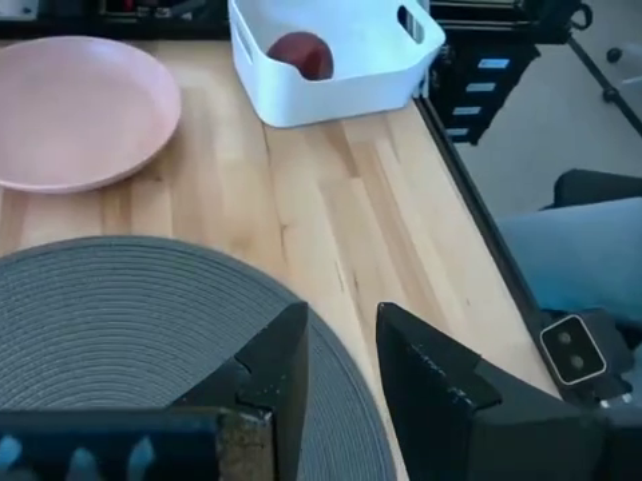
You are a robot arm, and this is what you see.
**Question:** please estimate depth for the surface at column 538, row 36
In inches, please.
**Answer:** 24.4 in

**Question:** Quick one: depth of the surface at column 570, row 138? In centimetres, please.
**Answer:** 199.6 cm

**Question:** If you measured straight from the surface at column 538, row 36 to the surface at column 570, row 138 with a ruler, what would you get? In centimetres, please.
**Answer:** 161.3 cm

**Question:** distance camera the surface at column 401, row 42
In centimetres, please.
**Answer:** 49.7 cm

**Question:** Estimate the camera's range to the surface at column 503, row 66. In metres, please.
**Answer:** 0.635 m

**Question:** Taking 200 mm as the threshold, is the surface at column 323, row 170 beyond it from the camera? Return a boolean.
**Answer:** true

